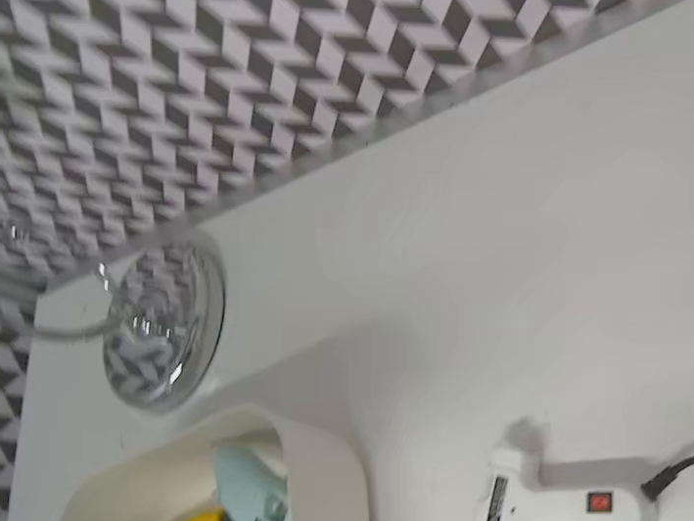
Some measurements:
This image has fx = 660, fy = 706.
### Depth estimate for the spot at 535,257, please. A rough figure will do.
I'd estimate 41 cm.

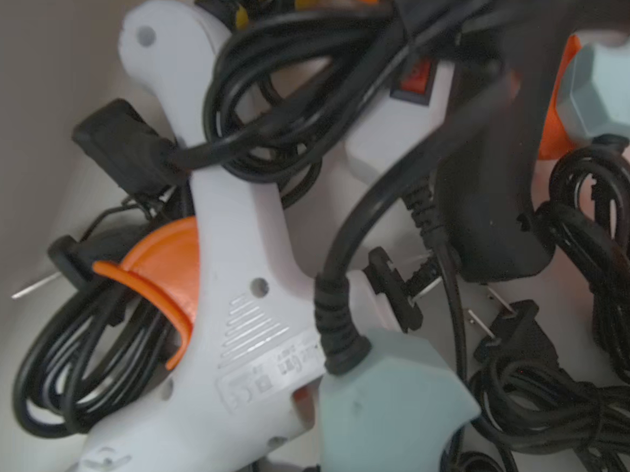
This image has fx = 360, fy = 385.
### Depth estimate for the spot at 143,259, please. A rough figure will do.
I'd estimate 11 cm.

